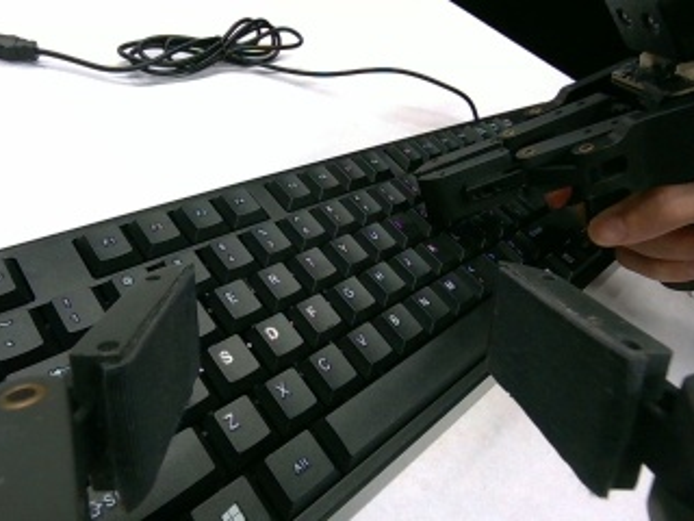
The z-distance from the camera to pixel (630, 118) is 7.4 inches.
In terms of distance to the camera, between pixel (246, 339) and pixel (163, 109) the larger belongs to pixel (163, 109).
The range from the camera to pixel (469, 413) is 7.6 inches.
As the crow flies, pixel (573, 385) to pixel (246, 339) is 4.3 inches.
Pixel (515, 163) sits 8.5 inches from the camera.
